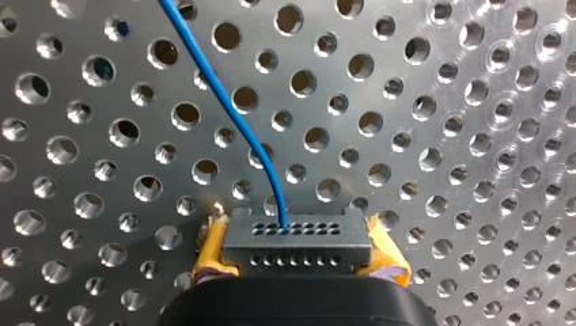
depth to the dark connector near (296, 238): 11.6 centimeters
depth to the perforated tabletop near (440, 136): 15.2 centimeters
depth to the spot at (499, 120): 15.3 centimeters
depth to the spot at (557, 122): 15.8 centimeters
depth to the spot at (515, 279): 18.4 centimeters
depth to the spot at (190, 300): 8.0 centimeters
